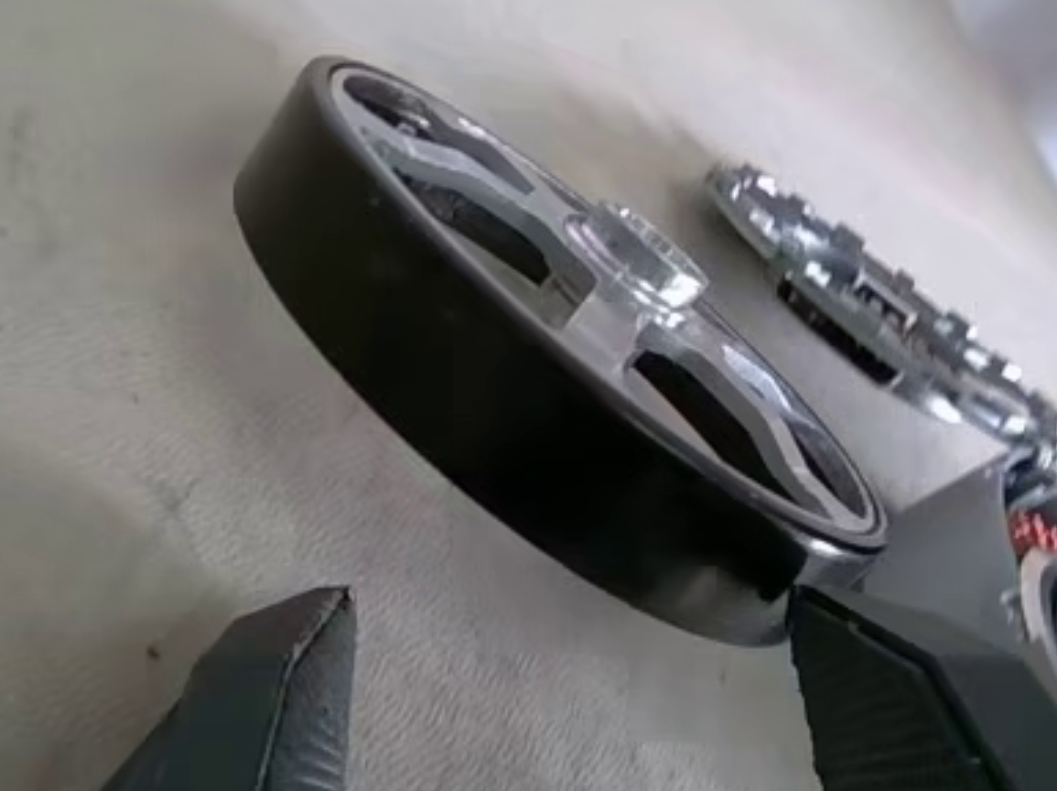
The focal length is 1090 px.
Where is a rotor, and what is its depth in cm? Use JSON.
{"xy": [550, 383], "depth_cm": 9.5}
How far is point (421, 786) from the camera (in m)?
0.11
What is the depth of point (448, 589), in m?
0.12
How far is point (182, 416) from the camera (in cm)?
11.1
